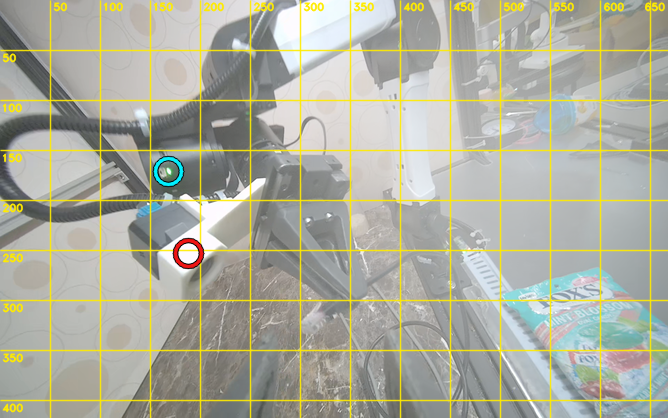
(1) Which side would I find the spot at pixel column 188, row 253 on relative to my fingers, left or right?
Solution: left
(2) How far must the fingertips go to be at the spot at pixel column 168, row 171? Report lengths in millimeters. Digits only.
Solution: 190
